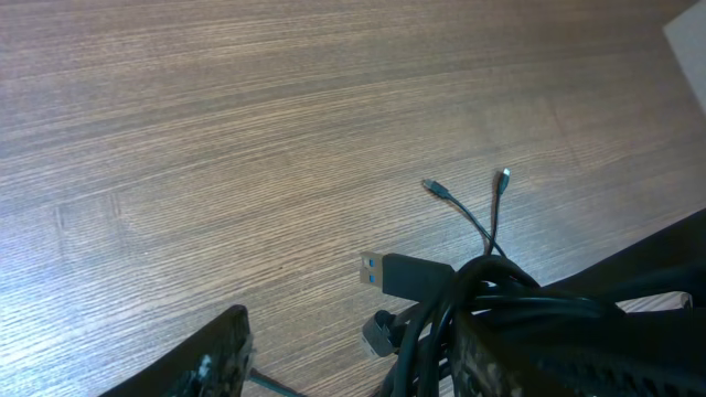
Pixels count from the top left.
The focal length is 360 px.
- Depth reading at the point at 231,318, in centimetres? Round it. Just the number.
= 8
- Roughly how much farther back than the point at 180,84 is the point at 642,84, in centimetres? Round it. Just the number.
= 16
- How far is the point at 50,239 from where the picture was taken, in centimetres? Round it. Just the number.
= 24
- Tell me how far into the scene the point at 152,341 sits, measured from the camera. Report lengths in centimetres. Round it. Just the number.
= 24
